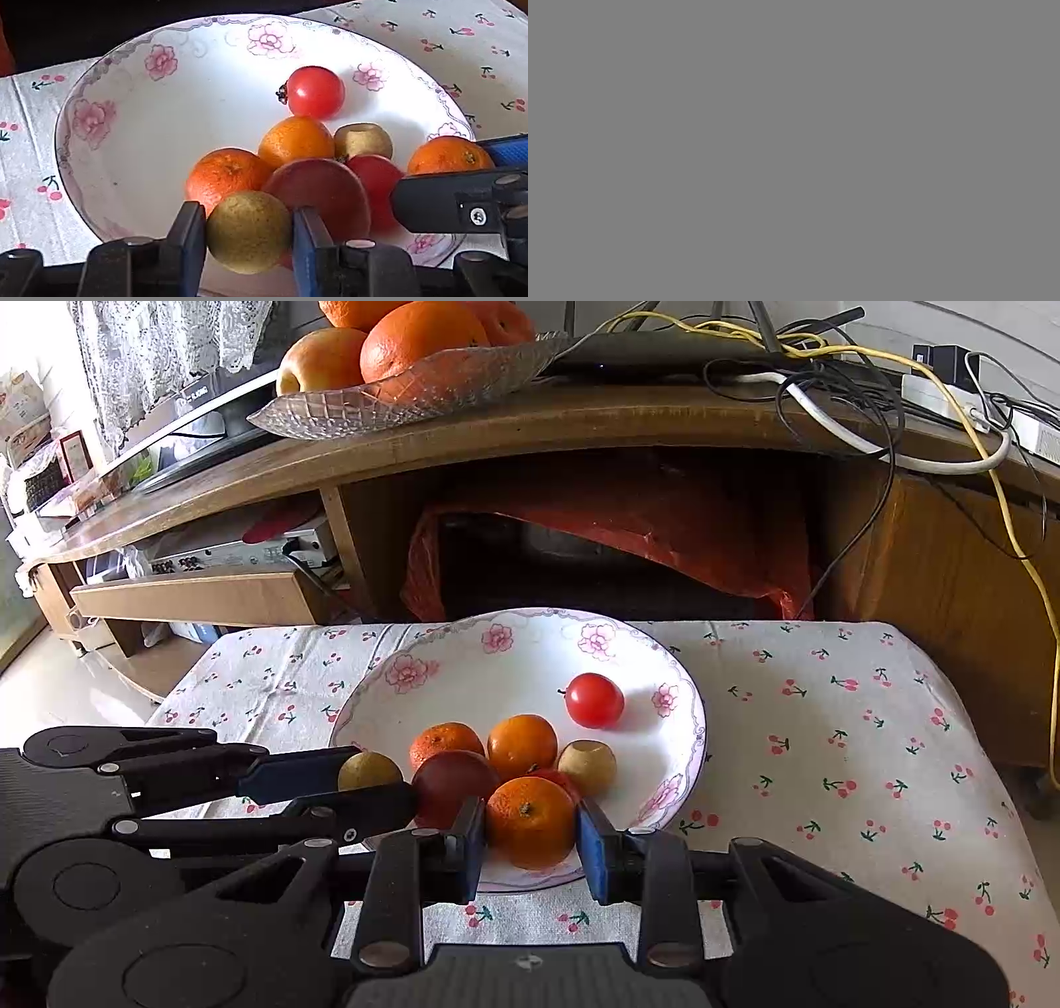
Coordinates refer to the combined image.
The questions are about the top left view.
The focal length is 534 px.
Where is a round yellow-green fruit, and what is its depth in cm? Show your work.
Location: (247, 231)
Endpoints: (249, 190), (249, 274)
Apparent span = 274 - 190 = 84 px
Physical span ~ 2.4 cm
Depth = focal length * physical span / apparent span = 534 * 2.4 / 84 = 15.3 cm
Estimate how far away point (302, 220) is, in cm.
13.5
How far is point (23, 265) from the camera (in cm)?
8.6
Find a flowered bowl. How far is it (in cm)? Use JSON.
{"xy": [92, 115], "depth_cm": 23.1}
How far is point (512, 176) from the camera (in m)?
0.125
